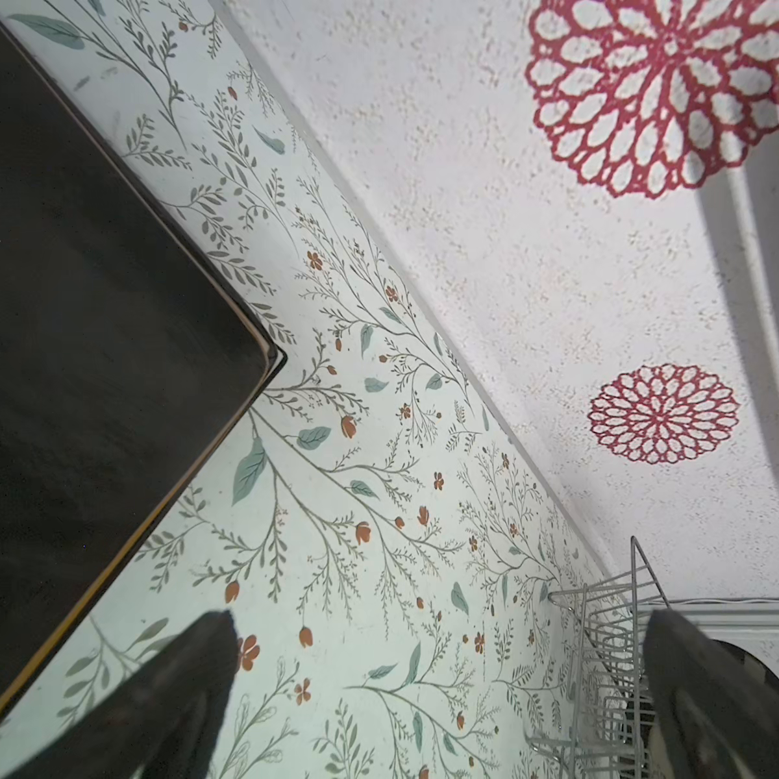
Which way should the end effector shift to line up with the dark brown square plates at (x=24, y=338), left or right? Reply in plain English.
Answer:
To bring the tool in line with the dark brown square plates at (x=24, y=338), nudge it left.
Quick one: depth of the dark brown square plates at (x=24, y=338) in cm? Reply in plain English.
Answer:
Looking through the camera, the dark brown square plates at (x=24, y=338) is about 15.4 cm away.
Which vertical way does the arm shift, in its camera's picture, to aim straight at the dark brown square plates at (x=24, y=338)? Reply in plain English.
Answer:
In the wrist camera frame, the gripper points at the dark brown square plates at (x=24, y=338) by going up.
